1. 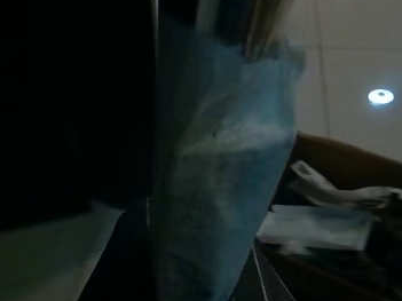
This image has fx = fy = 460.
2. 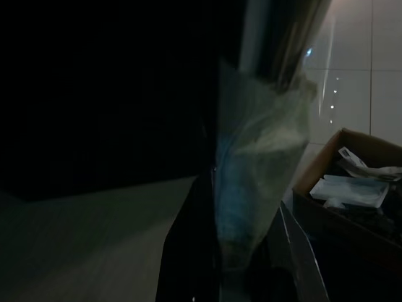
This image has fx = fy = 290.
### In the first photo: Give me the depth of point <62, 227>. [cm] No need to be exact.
92cm

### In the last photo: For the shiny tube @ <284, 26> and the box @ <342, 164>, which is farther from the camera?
the box

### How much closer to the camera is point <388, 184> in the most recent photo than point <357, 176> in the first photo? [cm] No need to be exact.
17cm

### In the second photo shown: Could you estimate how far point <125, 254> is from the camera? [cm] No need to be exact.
90cm

